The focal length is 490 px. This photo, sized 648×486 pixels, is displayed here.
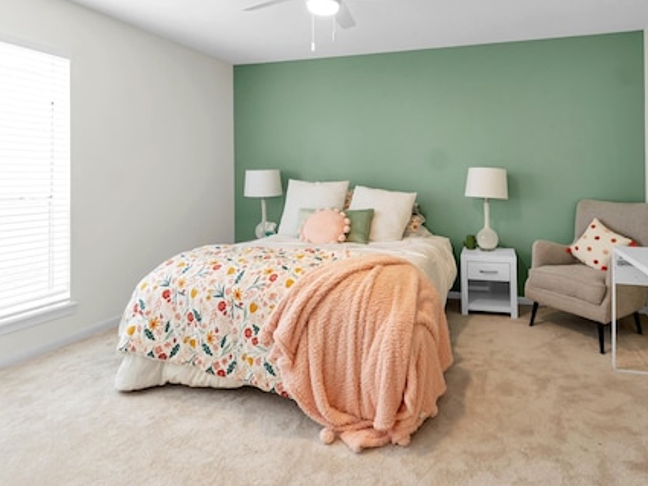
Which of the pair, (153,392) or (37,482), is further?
(153,392)

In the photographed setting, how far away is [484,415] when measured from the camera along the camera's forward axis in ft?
7.62

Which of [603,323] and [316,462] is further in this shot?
[603,323]

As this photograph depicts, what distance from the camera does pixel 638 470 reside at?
1824 mm

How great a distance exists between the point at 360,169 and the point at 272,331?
9.46 ft

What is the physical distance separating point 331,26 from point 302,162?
4.98 ft

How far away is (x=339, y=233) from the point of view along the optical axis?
3.93 meters

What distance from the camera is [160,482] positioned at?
188cm

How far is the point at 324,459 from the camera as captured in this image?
2.01 meters

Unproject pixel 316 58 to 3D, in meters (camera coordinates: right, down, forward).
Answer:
(-0.07, -1.88, 4.97)

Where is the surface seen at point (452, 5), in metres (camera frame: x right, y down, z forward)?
(0.93, -1.72, 3.47)

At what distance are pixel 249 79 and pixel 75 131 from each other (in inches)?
87.4

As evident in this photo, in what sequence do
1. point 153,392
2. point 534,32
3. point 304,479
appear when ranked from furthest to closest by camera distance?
point 534,32, point 153,392, point 304,479

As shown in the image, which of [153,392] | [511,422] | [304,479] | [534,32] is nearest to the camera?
[304,479]

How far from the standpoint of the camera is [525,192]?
4.41 meters

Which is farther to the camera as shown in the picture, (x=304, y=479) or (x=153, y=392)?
(x=153, y=392)

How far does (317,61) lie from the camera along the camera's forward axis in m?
4.98

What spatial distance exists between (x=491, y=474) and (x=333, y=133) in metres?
3.81

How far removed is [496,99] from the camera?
444cm

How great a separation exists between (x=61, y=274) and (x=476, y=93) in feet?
12.4

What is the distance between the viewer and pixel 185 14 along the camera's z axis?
3.74m

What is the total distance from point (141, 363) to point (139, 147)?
6.93 feet

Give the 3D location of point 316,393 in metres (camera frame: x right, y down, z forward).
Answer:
(-0.03, 0.68, 2.20)
